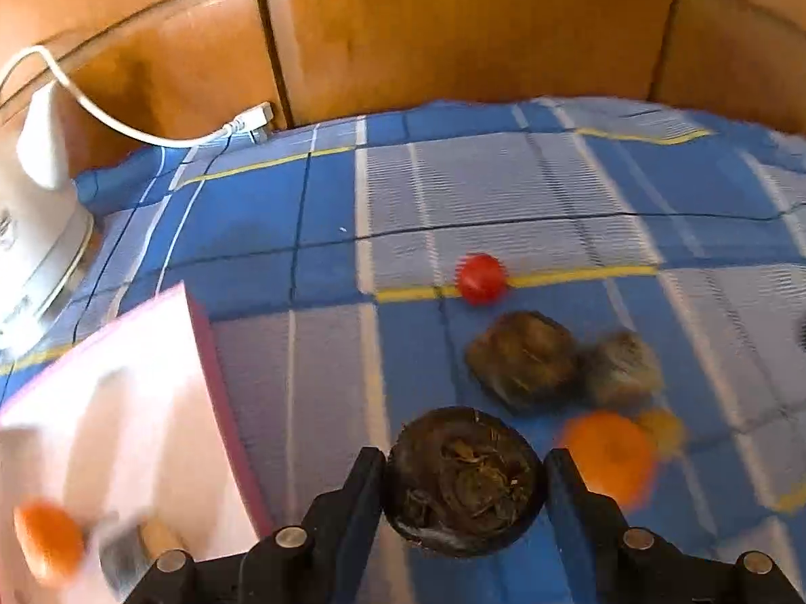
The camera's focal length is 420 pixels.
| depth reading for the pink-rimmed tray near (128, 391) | 0.169m |
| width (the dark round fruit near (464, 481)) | 0.041m |
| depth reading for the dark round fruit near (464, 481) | 0.097m |
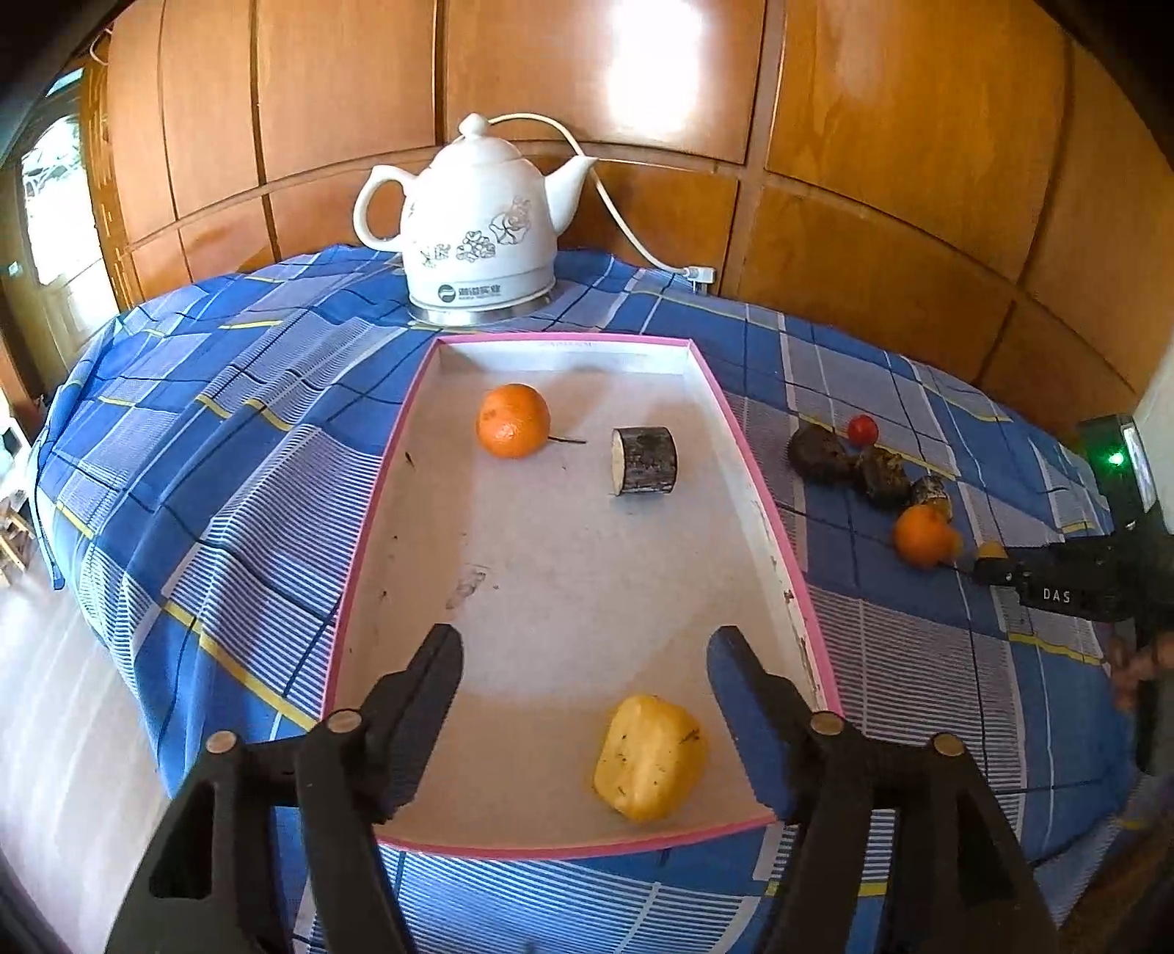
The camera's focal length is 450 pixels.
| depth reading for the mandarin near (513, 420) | 0.230m |
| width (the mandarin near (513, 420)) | 0.040m |
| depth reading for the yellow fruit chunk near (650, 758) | 0.128m |
